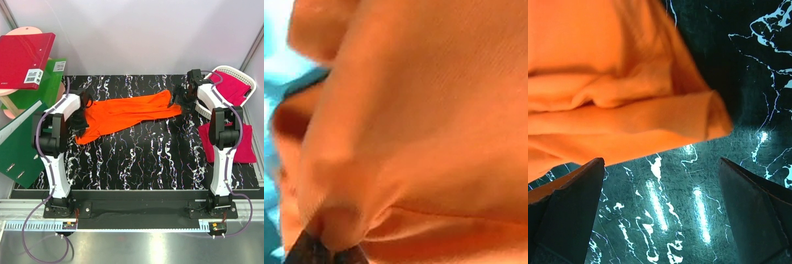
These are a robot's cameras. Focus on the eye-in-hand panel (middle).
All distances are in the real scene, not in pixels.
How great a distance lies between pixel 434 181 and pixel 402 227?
1.8 centimetres

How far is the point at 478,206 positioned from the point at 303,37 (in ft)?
0.216

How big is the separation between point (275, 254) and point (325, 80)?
0.293 ft

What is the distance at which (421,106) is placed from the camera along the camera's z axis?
0.125 metres

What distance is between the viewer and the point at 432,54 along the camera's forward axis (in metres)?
0.120

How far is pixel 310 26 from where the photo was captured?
0.127 metres

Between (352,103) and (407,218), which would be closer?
(352,103)

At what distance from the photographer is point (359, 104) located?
0.126 m

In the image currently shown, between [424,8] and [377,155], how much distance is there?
0.125 ft

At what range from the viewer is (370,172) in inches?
5.27

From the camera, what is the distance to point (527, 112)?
0.124 metres

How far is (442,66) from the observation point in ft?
0.395

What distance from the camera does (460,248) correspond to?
14.7cm

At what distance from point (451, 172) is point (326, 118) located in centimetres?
3.6

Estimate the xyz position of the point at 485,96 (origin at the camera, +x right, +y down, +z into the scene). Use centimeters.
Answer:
(2.0, -0.8, 12.2)

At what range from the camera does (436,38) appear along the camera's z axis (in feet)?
0.386

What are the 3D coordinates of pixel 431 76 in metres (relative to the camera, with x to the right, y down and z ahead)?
(0.008, -0.012, 0.122)

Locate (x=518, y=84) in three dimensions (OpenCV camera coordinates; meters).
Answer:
(0.027, -0.010, 0.120)

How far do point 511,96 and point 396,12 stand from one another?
0.107 ft
